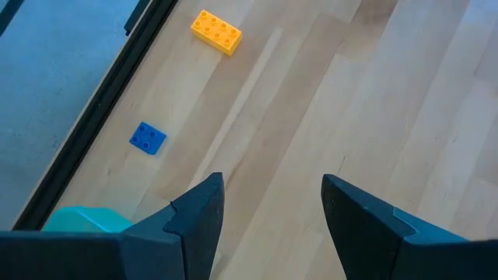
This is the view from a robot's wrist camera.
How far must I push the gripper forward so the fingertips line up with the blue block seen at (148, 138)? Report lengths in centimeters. 21.3 cm.
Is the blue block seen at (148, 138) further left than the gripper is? Yes.
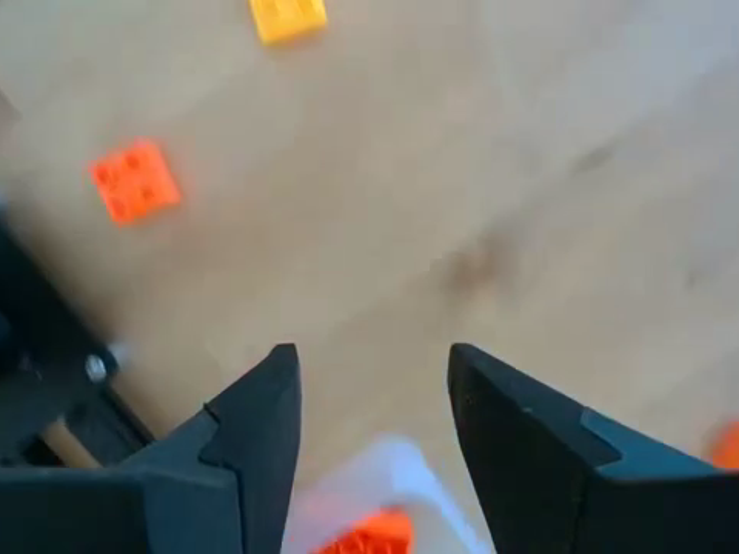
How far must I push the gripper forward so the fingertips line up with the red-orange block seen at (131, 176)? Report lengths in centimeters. 15.2 cm.
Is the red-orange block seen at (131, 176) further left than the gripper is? Yes.
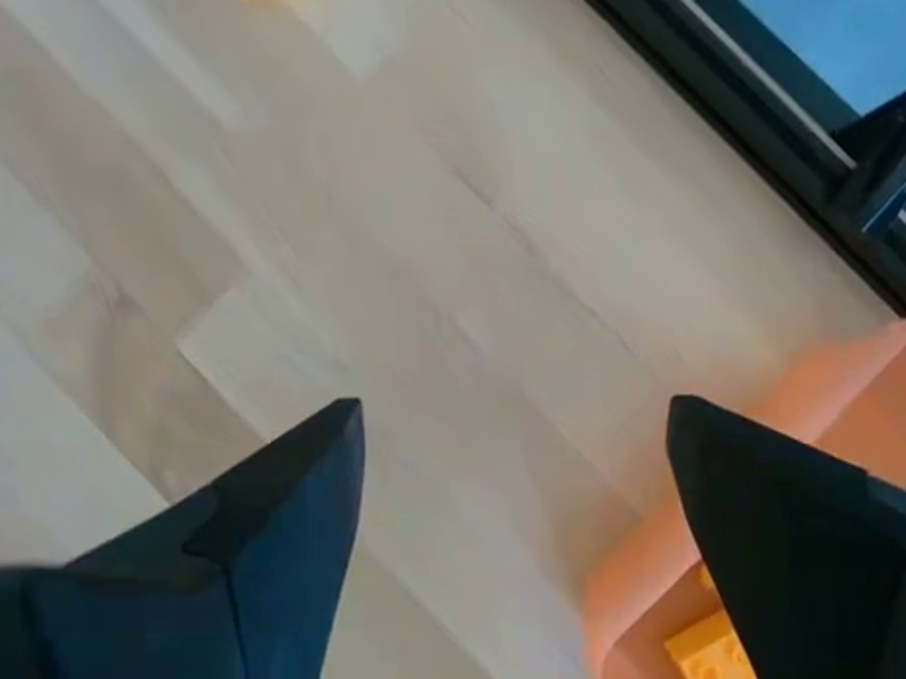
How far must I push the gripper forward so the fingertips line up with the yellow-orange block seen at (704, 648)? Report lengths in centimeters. 9.6 cm.
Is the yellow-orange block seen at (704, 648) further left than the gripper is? No.
